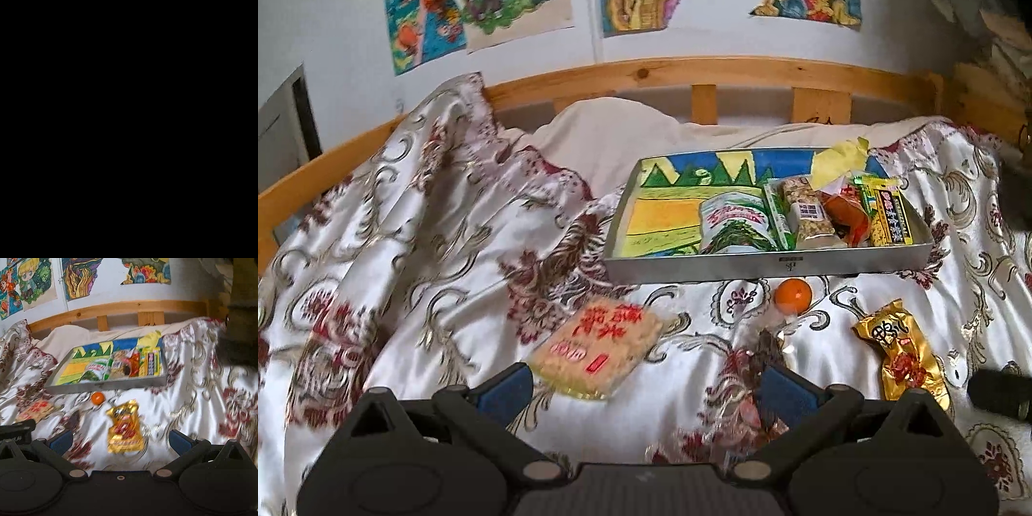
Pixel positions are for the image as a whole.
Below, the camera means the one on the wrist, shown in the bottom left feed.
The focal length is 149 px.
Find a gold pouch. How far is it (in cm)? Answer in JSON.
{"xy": [125, 429], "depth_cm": 26.4}
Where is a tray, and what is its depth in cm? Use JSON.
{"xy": [107, 385], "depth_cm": 37.2}
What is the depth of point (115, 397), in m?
0.330
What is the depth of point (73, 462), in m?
0.235
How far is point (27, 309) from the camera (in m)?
0.651
